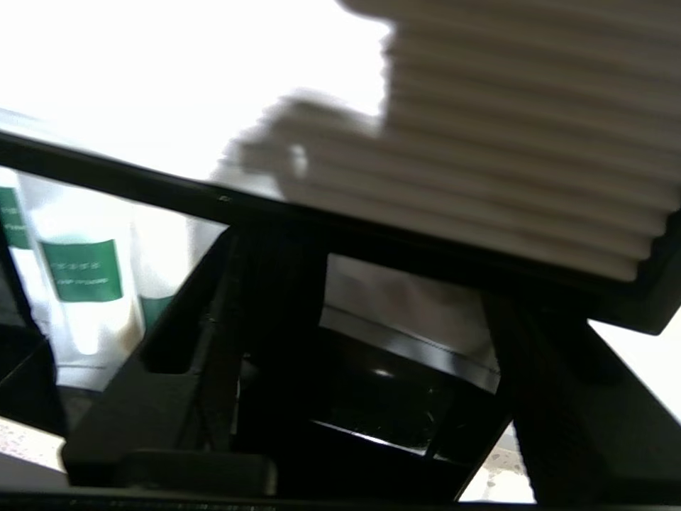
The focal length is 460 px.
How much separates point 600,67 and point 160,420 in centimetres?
8.3

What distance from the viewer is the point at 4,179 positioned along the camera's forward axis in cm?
15.8

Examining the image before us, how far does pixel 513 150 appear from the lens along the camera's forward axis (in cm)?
8.5

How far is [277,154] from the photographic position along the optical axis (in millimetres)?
94

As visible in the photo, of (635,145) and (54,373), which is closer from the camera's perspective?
(635,145)

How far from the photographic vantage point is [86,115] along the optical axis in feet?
0.322

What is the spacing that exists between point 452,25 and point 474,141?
0.066 ft

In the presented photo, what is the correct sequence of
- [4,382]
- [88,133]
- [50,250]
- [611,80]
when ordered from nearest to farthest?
1. [611,80]
2. [88,133]
3. [50,250]
4. [4,382]

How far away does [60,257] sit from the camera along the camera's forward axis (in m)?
0.159

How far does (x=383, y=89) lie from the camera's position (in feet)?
0.277

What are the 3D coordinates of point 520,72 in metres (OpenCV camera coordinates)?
(0.030, -0.031, 0.079)

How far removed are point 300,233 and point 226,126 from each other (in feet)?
0.087

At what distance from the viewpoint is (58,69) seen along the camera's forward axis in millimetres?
96

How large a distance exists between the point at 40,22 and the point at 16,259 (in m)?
0.121

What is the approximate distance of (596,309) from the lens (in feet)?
0.300

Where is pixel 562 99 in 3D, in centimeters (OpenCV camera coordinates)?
(3.8, -2.7, 8.0)

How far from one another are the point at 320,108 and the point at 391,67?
0.015 metres

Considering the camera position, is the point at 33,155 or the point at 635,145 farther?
the point at 33,155

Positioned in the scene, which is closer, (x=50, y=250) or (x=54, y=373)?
(x=50, y=250)

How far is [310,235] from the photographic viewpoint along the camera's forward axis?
99 millimetres

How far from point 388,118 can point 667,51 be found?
45 mm

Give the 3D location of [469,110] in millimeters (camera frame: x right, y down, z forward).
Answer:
(23, -26, 83)

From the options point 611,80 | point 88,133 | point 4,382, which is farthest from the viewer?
point 4,382
